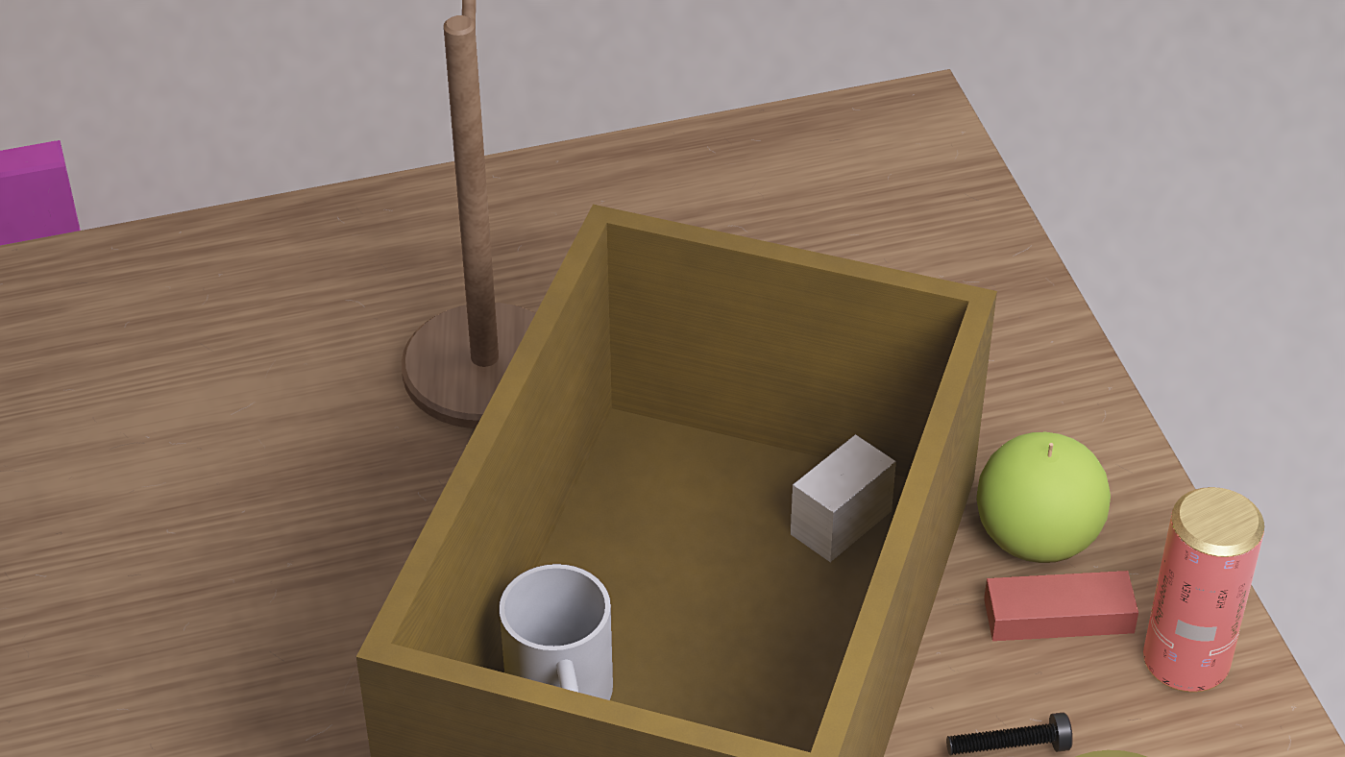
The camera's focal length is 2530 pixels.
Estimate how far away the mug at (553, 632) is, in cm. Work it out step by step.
Actual size: about 6.3 cm
Opposite edges: (501, 634), (610, 631)
Apparent size = sqrt((610 - 501)^2 + (634 - 631)^2) = 109 px
Distance = focal length * actual size / apparent size = 2530 * 6.3 / 109 = 146.2 cm
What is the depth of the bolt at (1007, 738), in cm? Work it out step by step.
Actual size: about 7.3 cm
Opposite edges: (947, 746), (1071, 730)
Apparent size = sqrt((1071 - 947)^2 + (746 - 730)^2) = 125 px
Distance = focal length * actual size / apparent size = 2530 * 7.3 / 125 = 147.8 cm
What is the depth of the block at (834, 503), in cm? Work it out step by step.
Actual size: about 7.9 cm
Opposite edges: (794, 537), (890, 458)
Apparent size = sqrt((890 - 794)^2 + (537 - 458)^2) = 124 px
Distance = focal length * actual size / apparent size = 2530 * 7.9 / 124 = 161.2 cm
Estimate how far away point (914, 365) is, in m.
1.583
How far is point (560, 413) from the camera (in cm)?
157.7
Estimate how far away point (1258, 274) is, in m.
2.940
